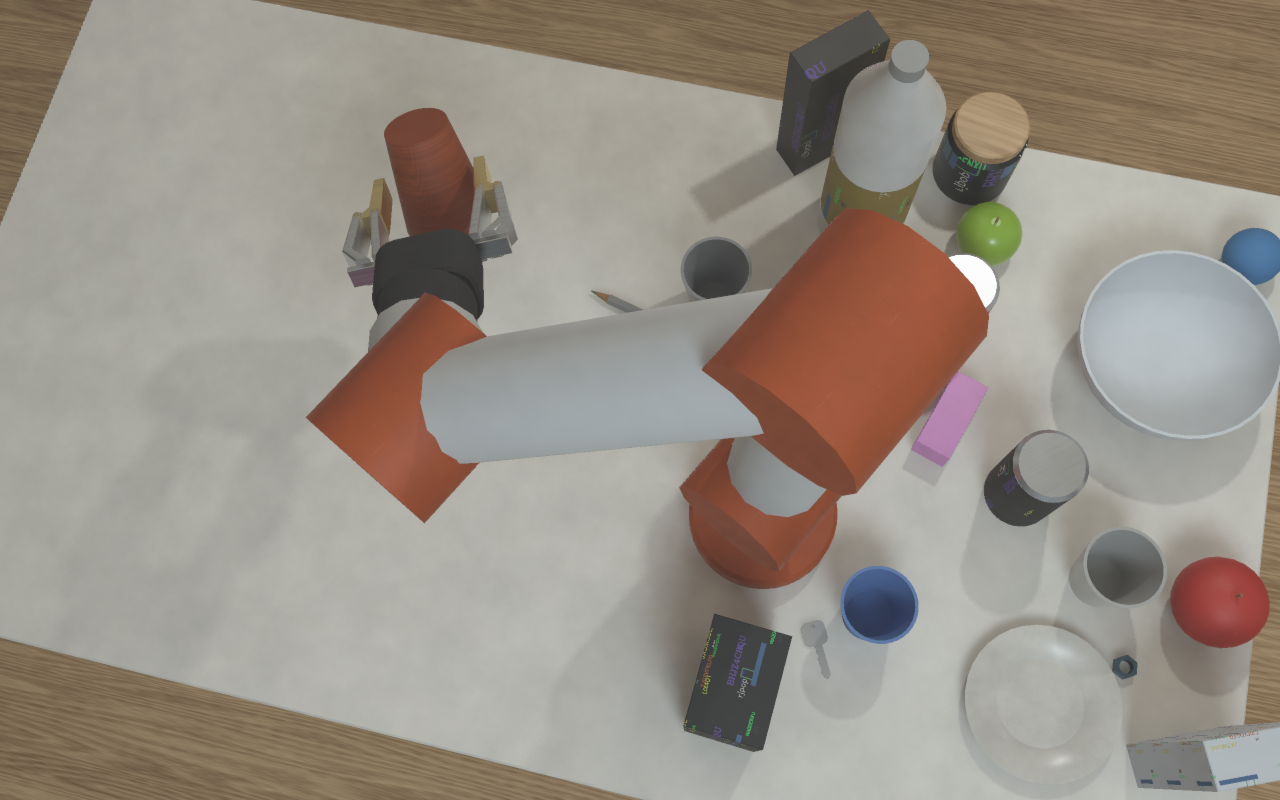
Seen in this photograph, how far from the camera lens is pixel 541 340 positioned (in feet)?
2.501

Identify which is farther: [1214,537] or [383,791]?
[383,791]

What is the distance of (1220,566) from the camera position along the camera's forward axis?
111.3 cm

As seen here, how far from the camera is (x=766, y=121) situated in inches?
52.34

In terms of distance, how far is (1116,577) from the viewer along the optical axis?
117.6cm

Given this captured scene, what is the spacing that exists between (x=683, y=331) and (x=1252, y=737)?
60.4cm

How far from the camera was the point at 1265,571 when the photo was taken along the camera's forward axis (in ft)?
6.601

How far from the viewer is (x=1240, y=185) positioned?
7.229 feet

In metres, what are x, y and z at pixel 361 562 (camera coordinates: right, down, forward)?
(-0.272, 0.159, 1.212)

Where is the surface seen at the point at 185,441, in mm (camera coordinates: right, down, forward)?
(-459, 42, 1253)

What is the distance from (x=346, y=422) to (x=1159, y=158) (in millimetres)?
1868

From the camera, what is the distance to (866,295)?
0.638 meters

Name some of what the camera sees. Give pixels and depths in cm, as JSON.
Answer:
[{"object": "box", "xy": [737, 683], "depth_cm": 100.9}, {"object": "cup", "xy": [1119, 570], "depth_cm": 117.6}]

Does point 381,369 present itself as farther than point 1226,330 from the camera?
No

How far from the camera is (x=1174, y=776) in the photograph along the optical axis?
1.035 metres

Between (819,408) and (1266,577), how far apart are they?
5.543ft

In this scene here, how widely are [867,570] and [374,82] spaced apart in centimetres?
74.7

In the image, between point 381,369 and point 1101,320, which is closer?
point 381,369
